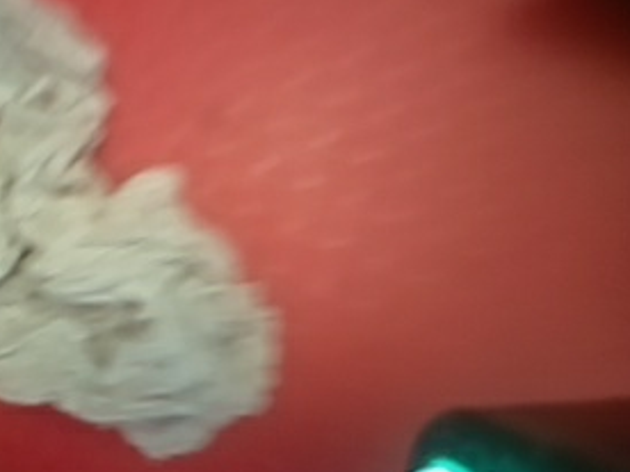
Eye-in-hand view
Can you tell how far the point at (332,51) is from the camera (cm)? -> 13.7 cm
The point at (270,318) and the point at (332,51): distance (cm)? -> 4.8 cm
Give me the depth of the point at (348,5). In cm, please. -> 13.7 cm
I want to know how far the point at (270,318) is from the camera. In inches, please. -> 5.3 in
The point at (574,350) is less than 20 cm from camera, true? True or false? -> true
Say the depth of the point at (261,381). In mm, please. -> 132 mm
